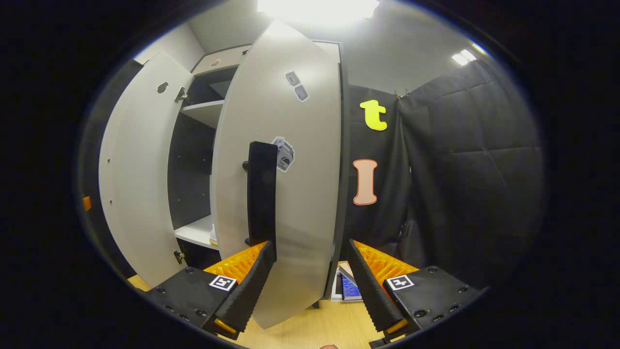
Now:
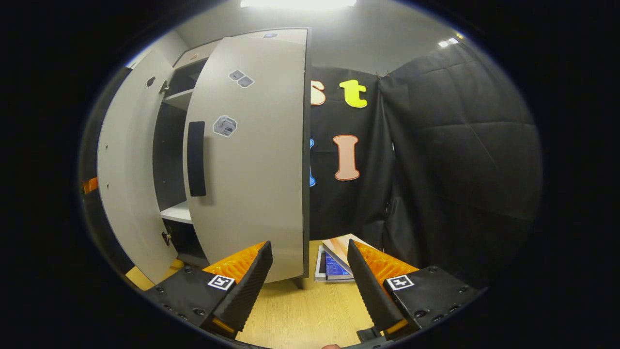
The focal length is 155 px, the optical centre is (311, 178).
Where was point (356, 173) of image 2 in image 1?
[374, 198]
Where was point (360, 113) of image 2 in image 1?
[379, 136]
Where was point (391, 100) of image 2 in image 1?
[411, 122]
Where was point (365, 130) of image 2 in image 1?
[384, 154]
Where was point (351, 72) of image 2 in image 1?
[372, 91]
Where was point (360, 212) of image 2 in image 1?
[374, 235]
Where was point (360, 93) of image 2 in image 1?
[380, 114]
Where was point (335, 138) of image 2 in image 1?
[355, 163]
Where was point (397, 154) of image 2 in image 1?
[414, 179]
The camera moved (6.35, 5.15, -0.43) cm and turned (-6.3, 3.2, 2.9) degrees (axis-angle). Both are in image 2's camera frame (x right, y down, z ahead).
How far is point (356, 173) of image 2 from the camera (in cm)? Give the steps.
In image 1: (374, 198)
Lens distortion: small
Corrected for the turn = (374, 198) rotated by (6.3, -3.2, -2.9) degrees = (364, 178)
Disparity in x = 364 - 356 = 8 px, too small to triangulate
Depth ≈ 95.4 cm
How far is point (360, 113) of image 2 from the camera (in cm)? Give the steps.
In image 1: (379, 136)
Lens distortion: too large to triangulate
Depth ≈ 95.2 cm
